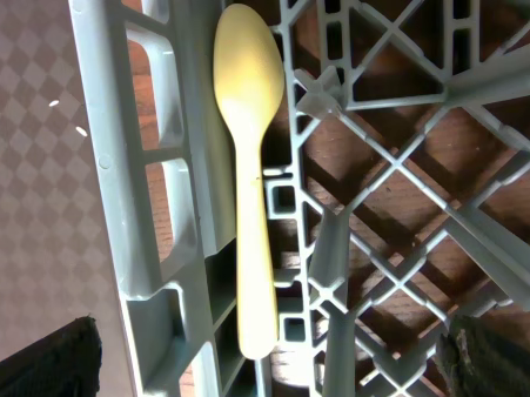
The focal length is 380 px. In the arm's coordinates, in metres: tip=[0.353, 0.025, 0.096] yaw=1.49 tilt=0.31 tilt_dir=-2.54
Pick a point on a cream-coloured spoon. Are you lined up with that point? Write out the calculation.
Cream-coloured spoon: pixel (249, 75)
Spot straight below the gripper: (304, 249)
Gap right in the picture ≈ -0.021 m
Gap up in the picture ≈ 0.076 m
Picture right, in the arm's axes = (cos(yaw), sin(yaw)) = (cos(1.49), sin(1.49)) = (0.081, 0.997)
Picture up, in the arm's axes = (-sin(yaw), cos(yaw)) = (-0.997, 0.081)
Move = gap right · picture right + gap up · picture up = -0.021 · (0.081, 0.997) + 0.076 · (-0.997, 0.081) = (-0.077, -0.015) m
New position = tip + move = (0.353, 0.025) + (-0.077, -0.015) = (0.276, 0.010) m
Distance to move = √((-0.077)² + (-0.015)²) = 0.078 m
Lined up (within 0.02 m)? 0.078 ≥ 0.02, so no
